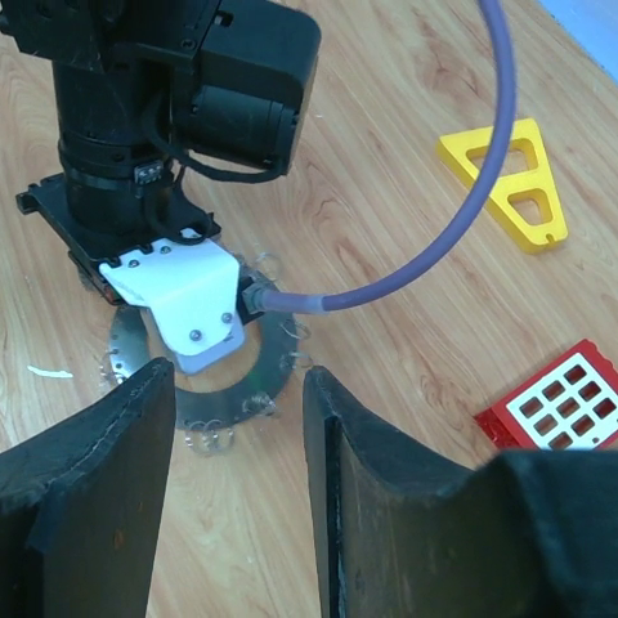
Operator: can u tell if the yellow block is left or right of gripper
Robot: Right
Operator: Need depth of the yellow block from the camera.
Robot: 48.7cm
